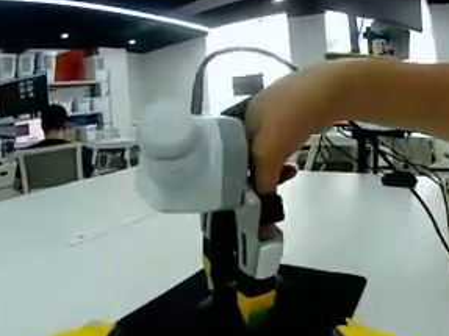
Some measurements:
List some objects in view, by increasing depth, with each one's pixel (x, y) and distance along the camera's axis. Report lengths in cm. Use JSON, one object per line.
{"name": "white office chair", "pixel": [41, 168], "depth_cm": 190.6}
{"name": "black monitor", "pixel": [244, 85], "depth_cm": 528.9}

